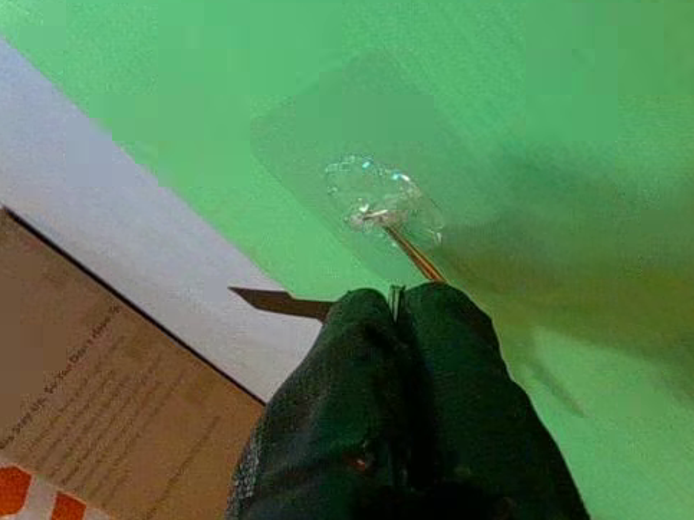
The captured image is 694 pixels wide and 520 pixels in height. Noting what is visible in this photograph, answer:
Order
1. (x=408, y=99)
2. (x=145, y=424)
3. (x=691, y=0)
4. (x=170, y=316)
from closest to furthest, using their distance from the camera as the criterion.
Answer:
1. (x=691, y=0)
2. (x=408, y=99)
3. (x=170, y=316)
4. (x=145, y=424)

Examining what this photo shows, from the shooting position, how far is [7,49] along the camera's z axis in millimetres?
168

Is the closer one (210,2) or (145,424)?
(210,2)

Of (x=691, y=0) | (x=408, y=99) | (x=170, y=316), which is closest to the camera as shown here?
(x=691, y=0)

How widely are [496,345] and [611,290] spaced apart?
0.066 ft

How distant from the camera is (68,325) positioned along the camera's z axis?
510 millimetres

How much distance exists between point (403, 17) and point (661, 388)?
8.3 cm

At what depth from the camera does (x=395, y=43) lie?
7.6cm

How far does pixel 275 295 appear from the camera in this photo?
22.1 centimetres

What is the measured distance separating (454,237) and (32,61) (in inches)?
5.27

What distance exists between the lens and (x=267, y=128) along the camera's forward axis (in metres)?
0.11

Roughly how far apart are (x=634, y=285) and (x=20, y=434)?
0.54 meters

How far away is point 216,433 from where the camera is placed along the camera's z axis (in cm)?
56.5

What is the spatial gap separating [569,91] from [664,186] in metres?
0.02

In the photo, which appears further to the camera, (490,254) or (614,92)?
(490,254)

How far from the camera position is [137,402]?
1.749 ft

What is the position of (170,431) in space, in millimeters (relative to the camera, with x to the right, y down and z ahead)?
(-167, 162, 545)

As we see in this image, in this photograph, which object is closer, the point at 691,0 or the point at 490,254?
the point at 691,0

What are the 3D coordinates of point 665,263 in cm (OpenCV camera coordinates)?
(4.4, 0.0, 8.0)

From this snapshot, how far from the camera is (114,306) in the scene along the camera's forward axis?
527 millimetres

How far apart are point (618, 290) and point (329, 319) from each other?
0.154 ft

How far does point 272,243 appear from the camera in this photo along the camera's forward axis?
0.17 m

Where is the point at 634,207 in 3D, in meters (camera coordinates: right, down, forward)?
(0.037, -0.007, 0.075)
